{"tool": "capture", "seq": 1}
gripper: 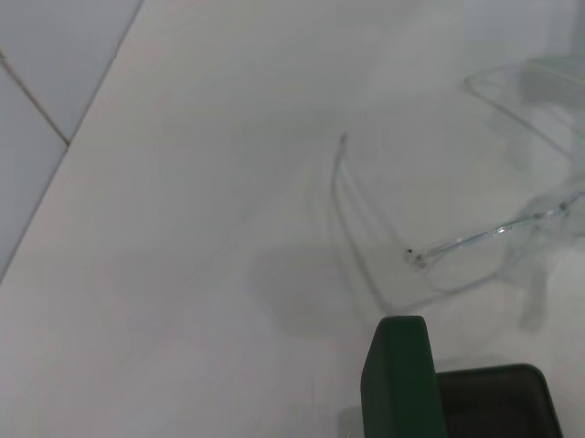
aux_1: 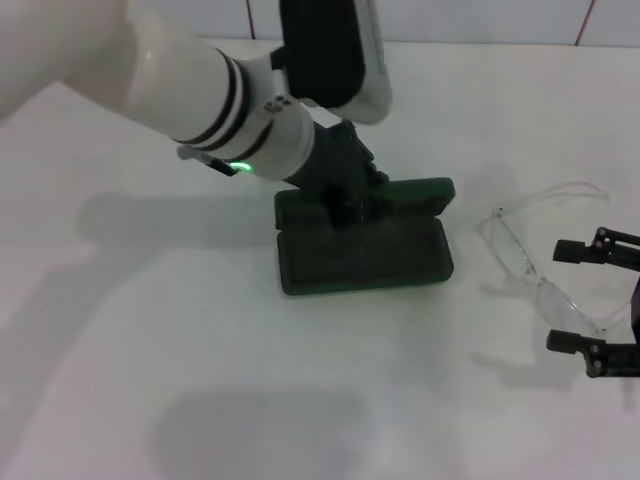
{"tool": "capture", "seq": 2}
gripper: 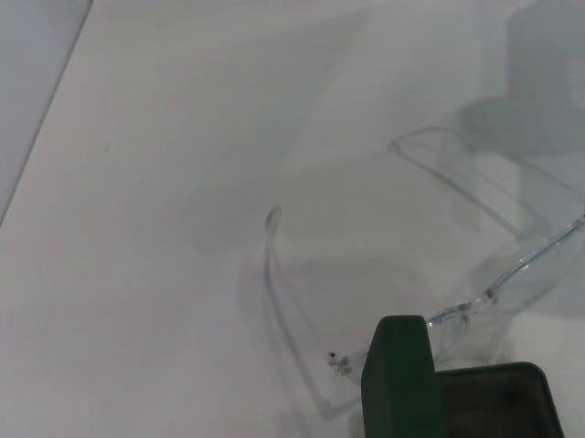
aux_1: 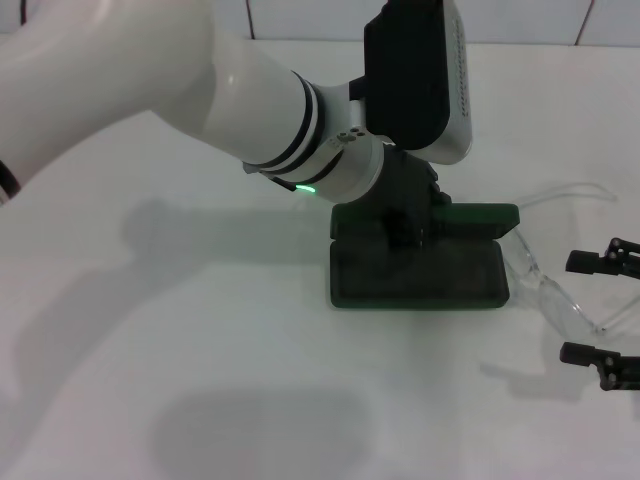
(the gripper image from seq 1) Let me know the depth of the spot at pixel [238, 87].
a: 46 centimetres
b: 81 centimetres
a: 46 centimetres

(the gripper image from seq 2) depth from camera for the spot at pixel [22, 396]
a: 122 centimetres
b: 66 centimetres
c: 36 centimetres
c: 36 centimetres

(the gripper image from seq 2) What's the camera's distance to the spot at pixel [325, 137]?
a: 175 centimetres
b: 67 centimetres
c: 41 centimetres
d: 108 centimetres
c: 41 centimetres

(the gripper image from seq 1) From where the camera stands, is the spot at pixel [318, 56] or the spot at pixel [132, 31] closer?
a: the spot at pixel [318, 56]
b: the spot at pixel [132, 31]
a: the spot at pixel [318, 56]

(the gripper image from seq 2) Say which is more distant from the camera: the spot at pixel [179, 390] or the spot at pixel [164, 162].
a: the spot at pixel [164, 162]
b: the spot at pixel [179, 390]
a: the spot at pixel [164, 162]

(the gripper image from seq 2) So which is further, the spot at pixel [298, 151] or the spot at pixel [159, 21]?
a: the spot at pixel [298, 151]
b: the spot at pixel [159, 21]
b: the spot at pixel [159, 21]

